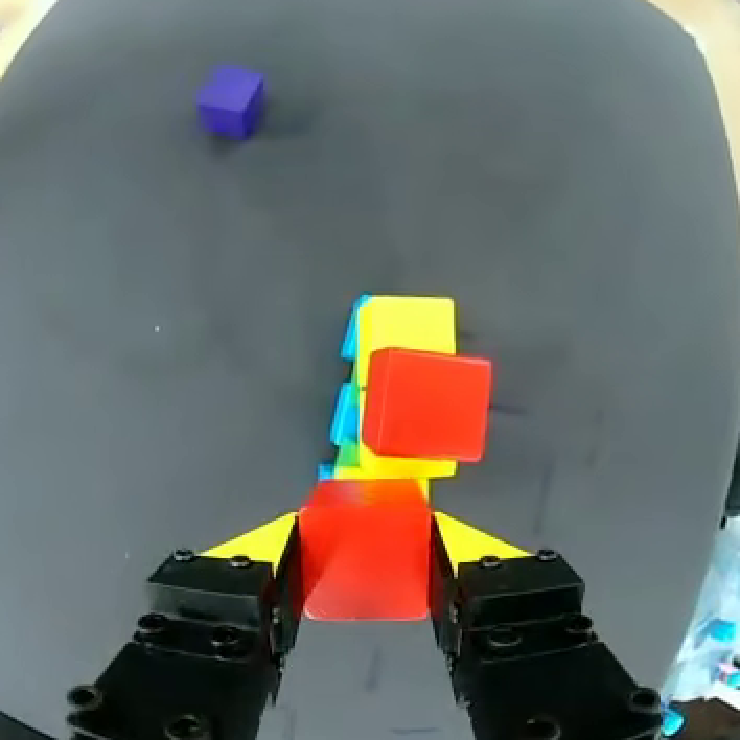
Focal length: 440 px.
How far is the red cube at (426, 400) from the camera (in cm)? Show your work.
Physical size ≈ 2.8 cm
Endpoints: (420, 457), (432, 353)
Apparent size = sqrt((432 - 420)^2 + (457 - 353)^2) = 105 px
Depth = focal length * physical size / apparent size = 440 * 2.8 / 105 = 11.7 cm
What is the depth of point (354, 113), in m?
0.24
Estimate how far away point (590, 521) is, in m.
0.25
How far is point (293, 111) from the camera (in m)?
0.24
